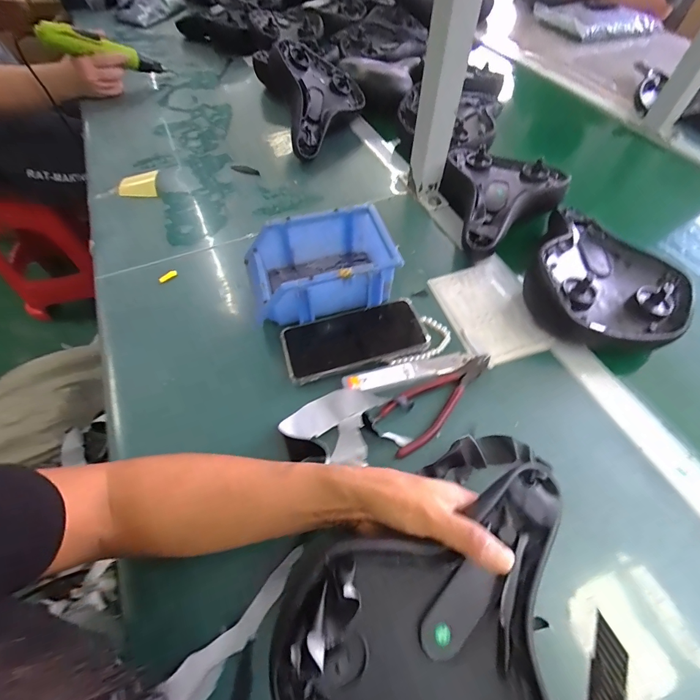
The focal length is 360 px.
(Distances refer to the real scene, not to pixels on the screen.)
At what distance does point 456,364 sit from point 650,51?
1458mm

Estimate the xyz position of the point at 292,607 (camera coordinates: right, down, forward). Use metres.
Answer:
(-0.038, 0.168, 0.238)

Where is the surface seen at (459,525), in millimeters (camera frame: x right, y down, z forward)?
(76, 122, 254)

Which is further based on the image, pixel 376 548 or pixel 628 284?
pixel 628 284

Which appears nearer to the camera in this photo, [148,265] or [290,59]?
[148,265]

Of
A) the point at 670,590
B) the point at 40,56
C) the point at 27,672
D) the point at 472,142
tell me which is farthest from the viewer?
the point at 40,56

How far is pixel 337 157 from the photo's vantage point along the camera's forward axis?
0.688 metres

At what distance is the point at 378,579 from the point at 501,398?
23.4 cm

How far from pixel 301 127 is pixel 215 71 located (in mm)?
532

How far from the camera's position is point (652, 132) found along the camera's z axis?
2.464 ft

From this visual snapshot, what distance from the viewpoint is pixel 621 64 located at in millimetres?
1165

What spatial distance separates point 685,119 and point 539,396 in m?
0.849

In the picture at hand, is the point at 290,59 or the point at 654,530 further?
the point at 290,59

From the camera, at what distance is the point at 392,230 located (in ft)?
2.175

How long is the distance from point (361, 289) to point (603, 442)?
0.308 metres

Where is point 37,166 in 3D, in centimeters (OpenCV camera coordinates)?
(-84.9, -49.8, 98.8)

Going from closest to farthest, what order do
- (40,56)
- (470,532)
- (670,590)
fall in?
(470,532) < (670,590) < (40,56)

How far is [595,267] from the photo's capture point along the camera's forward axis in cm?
46.9

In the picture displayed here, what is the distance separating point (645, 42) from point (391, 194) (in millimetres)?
1217

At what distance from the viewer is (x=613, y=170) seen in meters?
0.872

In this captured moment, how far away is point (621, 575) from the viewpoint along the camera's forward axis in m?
0.313

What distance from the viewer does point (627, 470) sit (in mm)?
362

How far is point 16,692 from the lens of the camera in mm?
137
